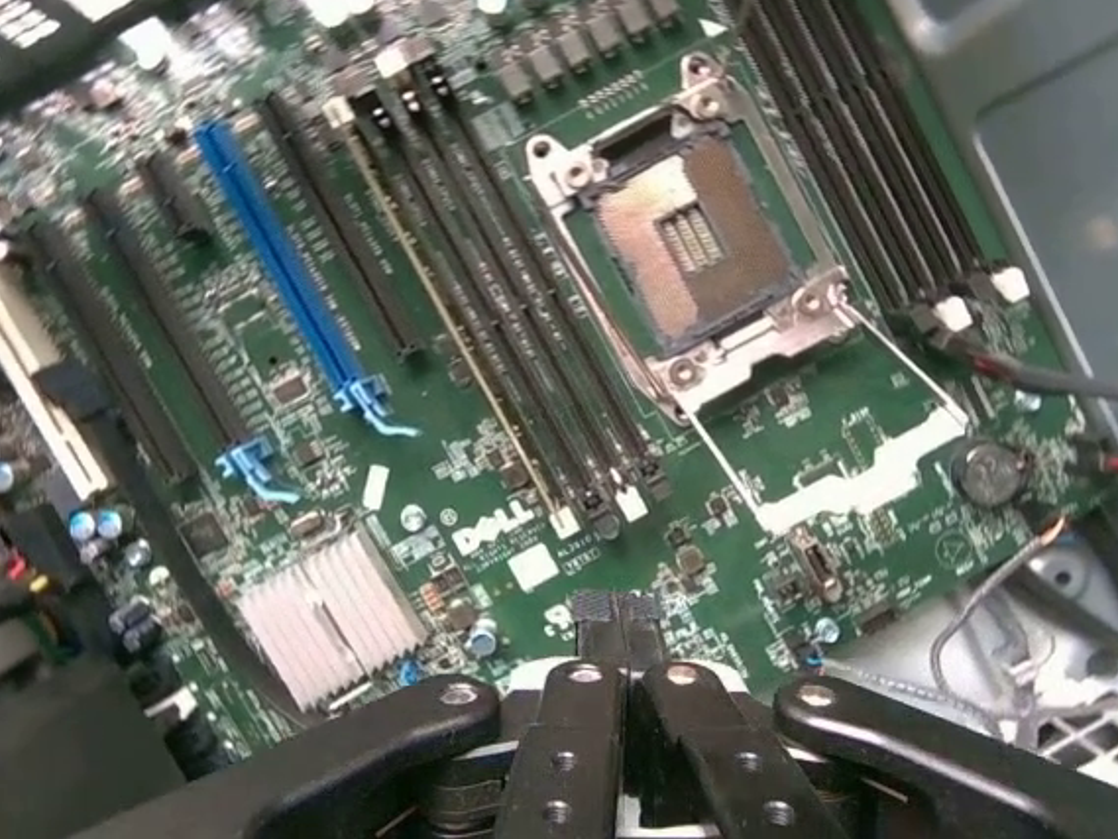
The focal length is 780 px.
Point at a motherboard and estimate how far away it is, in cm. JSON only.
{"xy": [462, 278], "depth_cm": 24.3}
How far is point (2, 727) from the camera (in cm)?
18.4
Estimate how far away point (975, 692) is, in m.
0.28
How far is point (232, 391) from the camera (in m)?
0.25
